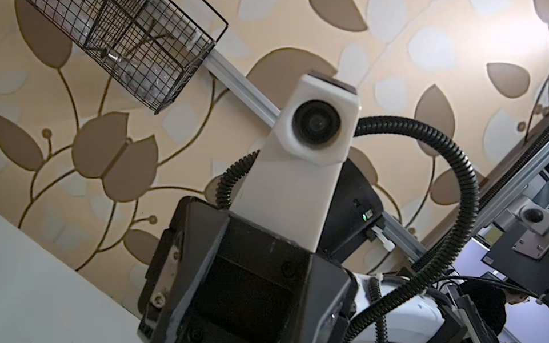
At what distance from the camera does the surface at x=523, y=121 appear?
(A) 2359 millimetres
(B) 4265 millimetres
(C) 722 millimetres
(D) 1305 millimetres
C
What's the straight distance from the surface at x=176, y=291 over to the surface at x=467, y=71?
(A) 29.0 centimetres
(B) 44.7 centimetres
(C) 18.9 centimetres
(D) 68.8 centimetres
D
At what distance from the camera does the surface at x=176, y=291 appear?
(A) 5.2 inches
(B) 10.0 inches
A
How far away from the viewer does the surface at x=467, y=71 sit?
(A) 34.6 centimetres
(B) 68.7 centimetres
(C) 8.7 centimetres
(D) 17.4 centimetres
B
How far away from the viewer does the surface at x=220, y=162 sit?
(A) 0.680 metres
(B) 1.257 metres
A
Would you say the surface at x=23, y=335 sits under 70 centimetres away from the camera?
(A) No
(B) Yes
B
